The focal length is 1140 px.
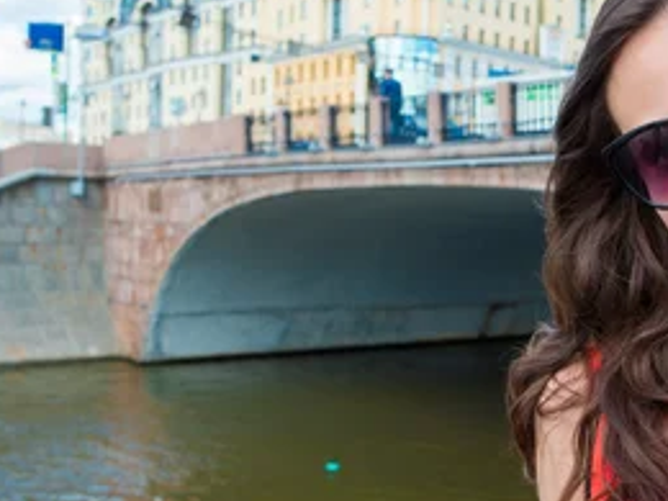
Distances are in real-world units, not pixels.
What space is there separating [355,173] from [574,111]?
14.4 metres

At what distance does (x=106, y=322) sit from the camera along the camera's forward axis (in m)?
21.5

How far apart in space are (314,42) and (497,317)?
36.1 m

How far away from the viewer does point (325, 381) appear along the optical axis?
730 inches

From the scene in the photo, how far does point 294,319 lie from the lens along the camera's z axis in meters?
21.8

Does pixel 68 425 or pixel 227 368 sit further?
pixel 227 368

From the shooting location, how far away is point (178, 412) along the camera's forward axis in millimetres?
16072

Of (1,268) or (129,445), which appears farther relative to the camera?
(1,268)

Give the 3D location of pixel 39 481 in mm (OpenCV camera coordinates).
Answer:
(-2958, 2352, 12331)

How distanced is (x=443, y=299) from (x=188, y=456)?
1089cm

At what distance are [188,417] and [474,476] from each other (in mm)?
4825

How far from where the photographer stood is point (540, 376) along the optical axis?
1518 mm

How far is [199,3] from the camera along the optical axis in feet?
218

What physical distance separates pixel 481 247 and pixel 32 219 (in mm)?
8350

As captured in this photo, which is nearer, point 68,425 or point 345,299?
point 68,425

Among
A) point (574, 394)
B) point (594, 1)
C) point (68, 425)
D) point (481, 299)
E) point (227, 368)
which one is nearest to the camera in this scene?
point (574, 394)

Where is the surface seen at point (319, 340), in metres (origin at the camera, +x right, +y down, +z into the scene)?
(-0.24, 1.70, 22.01)

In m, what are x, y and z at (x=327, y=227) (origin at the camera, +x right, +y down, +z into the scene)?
(-0.10, -0.42, 20.55)

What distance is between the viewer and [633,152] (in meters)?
1.35

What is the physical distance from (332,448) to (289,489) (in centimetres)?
174

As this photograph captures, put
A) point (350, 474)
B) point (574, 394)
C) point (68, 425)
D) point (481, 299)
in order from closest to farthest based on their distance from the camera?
point (574, 394) < point (350, 474) < point (68, 425) < point (481, 299)

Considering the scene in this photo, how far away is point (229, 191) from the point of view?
18.5 meters

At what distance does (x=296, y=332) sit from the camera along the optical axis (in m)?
21.9
